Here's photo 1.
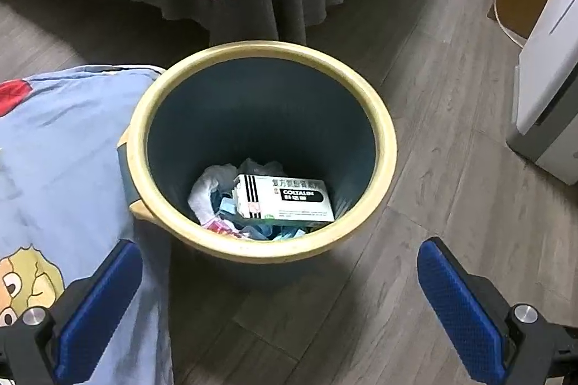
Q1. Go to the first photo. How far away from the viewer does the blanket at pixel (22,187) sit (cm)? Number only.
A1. 29.5

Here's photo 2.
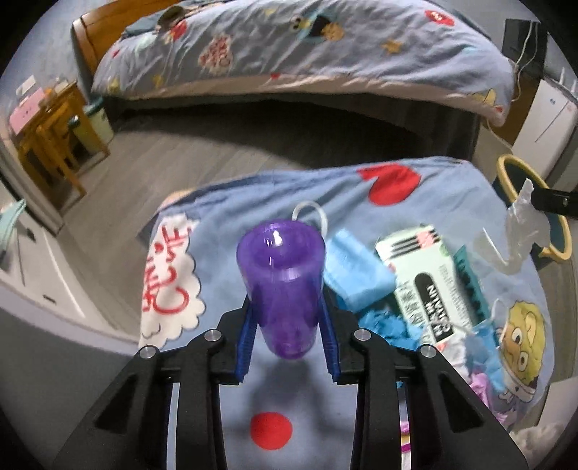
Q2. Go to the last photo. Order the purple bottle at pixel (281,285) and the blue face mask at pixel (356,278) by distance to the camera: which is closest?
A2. purple bottle

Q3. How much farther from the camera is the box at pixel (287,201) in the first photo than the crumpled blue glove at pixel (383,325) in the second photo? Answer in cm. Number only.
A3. 29.5

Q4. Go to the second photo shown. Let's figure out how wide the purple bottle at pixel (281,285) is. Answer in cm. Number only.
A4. 2.9

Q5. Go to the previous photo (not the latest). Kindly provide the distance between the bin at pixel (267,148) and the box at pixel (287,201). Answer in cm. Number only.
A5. 9.0

